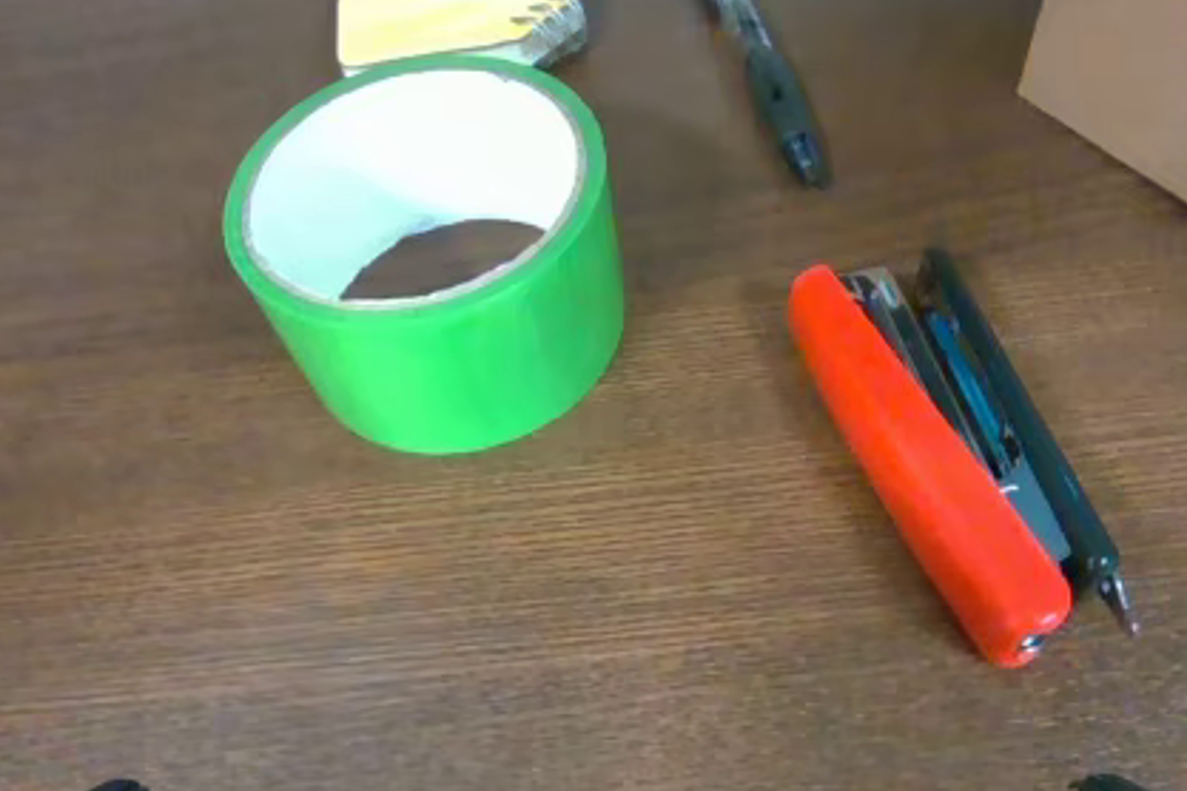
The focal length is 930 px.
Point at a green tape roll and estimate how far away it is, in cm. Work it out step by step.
Position in the image: (442, 140)
Edge pixels: (397, 64), (449, 450)
Size in the image = sqrt((449 - 397)^2 + (450 - 64)^2) = 389 px
Physical size: about 9.7 cm
Distance from the camera = focal length * physical size / size in the image = 930 * 9.7 / 389 = 23.2 cm
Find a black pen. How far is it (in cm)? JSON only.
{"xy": [778, 95], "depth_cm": 28.1}
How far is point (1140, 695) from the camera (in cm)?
18.7
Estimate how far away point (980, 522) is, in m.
0.185
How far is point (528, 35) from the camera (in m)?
0.290
